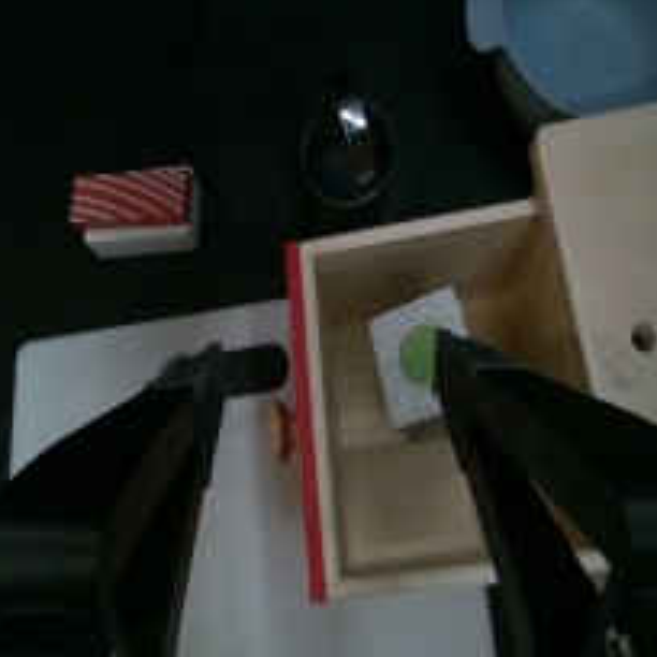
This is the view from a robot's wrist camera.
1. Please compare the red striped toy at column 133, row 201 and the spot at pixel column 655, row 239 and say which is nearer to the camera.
The spot at pixel column 655, row 239.
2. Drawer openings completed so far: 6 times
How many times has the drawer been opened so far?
The drawer has been opened 6 times so far.
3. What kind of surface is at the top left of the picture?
It is a very dark, nearly black surface.
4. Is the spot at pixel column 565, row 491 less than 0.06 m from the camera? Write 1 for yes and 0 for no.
0
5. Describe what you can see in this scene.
Two black gripper fingers reach in over an open wooden drawer with a red front edge, and a speckled white block with a green spot sits inside it. Behind the drawer are a block with a red and white striped top, a shiny metal cup-like object with a handle, and part of a bowl. The picture is dimly lit.
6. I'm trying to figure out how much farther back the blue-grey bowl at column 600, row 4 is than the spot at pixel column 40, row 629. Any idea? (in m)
0.309 m.
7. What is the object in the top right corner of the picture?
A blue-grey bowl
